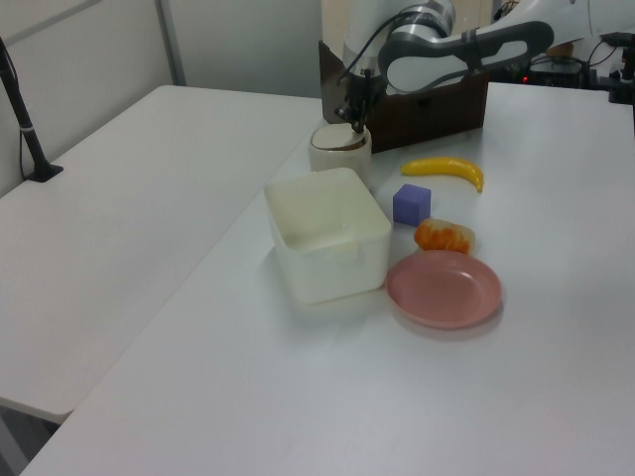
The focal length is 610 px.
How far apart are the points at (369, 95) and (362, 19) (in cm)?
17.6
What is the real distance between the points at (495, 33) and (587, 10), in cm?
12.8
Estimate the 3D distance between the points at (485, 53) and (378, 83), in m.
0.26
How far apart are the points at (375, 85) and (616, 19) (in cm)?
41.6
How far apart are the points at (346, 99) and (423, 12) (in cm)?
24.7
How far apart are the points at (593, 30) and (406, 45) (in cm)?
26.5
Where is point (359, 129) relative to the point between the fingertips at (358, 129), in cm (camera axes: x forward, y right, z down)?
-1.7, 0.1, 0.3
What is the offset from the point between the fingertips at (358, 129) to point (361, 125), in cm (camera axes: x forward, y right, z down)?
-2.6, 0.4, -0.4
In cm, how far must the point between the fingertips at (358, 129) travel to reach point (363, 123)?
2.7
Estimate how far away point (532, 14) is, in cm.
85.7
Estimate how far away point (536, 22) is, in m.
0.85
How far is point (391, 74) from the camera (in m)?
0.95
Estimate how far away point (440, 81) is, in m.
0.95
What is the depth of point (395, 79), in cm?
95.2
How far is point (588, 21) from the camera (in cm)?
86.1
